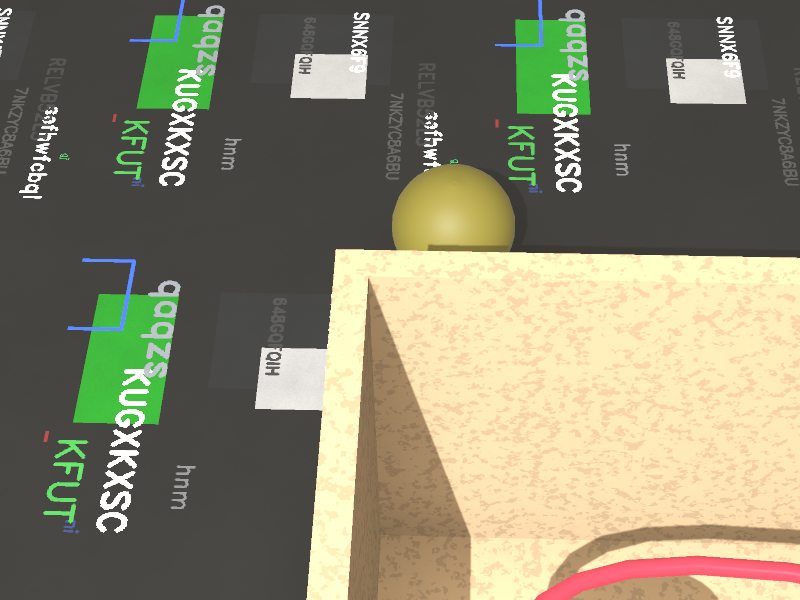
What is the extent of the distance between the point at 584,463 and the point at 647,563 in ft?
0.196

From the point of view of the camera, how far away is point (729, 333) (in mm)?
527

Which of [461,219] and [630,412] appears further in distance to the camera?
[461,219]

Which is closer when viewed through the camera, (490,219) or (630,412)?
(630,412)

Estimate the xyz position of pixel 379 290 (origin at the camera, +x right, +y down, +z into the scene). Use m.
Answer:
(-0.007, -0.003, 0.516)

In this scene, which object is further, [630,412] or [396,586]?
[396,586]

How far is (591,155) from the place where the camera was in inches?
30.68

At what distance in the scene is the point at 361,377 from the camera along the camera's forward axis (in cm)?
48.4

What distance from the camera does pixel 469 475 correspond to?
1.976 feet

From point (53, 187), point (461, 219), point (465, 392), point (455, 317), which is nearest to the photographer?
point (455, 317)

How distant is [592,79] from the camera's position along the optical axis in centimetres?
81.4

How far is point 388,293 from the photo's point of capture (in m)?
0.517

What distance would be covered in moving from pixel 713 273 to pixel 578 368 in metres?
0.064

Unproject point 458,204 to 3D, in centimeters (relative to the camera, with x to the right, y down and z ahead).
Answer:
(2.6, -4.2, 68.6)

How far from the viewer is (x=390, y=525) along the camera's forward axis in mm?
634

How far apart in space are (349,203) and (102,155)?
13.1 centimetres

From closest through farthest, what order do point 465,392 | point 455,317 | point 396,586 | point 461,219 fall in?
point 455,317 < point 465,392 < point 396,586 < point 461,219

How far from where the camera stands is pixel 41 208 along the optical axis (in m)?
0.762

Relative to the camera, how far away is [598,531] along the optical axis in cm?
63.2

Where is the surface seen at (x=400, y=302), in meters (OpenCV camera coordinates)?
(0.000, 0.001, 0.520)

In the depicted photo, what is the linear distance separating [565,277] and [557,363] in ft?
0.151

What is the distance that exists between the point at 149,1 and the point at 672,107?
29.3cm

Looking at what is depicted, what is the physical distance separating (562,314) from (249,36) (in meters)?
0.375
